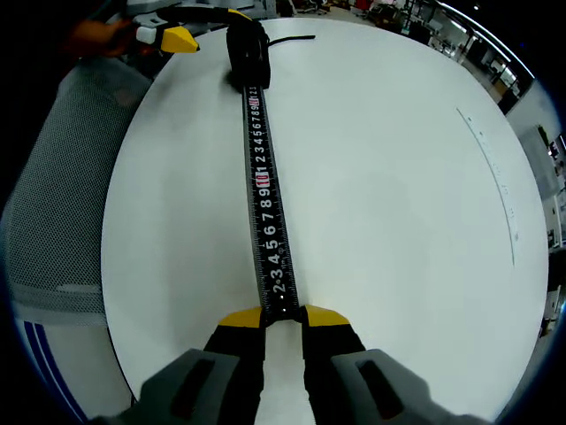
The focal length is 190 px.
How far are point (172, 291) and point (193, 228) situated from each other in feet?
0.19

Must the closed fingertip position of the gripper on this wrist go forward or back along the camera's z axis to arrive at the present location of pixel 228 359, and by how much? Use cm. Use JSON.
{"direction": "back", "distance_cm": 7.2}

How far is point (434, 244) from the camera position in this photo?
0.433 feet

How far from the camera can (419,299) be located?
0.394 ft

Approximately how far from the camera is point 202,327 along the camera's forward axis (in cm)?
12.1

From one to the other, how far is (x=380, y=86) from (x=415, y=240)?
0.702ft

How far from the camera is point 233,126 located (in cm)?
17.0

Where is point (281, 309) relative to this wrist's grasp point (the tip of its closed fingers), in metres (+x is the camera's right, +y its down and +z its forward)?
(-0.007, -0.006, -0.019)

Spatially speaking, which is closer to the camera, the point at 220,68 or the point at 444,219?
the point at 444,219

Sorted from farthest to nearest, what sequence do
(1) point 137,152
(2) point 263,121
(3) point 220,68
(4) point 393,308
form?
(3) point 220,68 → (1) point 137,152 → (2) point 263,121 → (4) point 393,308

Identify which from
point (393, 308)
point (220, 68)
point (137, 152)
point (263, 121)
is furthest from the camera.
point (220, 68)

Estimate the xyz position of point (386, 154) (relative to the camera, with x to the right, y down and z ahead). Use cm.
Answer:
(9.9, -6.4, 15.7)

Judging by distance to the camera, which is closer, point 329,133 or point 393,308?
point 393,308

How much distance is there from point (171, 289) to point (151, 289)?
0.081 ft

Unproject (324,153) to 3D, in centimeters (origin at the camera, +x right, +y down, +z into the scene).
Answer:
(3.4, -5.8, 15.7)

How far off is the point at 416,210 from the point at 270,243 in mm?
133

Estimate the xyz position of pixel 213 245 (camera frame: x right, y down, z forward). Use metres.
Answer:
(-0.057, 0.021, 0.138)

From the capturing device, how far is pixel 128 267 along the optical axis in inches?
5.25

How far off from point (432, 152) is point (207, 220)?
248mm

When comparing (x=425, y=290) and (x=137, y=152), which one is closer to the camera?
(x=425, y=290)

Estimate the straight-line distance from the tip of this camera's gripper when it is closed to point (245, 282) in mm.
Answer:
37

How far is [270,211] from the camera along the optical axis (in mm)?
125

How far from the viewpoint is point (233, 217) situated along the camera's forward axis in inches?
5.67

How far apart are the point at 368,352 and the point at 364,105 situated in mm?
229

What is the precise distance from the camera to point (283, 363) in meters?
0.11

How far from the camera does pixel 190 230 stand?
0.466 ft

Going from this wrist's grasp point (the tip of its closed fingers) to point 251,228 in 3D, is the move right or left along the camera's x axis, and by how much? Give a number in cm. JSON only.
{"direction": "left", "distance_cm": 2.8}
